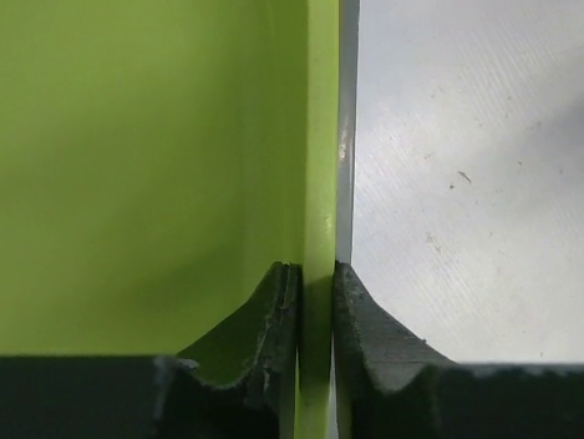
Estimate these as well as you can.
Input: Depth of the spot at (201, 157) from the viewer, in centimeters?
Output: 21.6 centimeters.
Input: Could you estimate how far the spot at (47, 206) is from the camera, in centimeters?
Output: 21.2 centimeters.
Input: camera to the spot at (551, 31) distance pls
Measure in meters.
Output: 0.448 meters.
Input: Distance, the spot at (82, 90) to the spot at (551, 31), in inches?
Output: 16.9 inches.
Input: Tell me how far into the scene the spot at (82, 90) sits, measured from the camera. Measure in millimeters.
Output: 210 millimeters.
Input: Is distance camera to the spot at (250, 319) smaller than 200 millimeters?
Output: Yes.
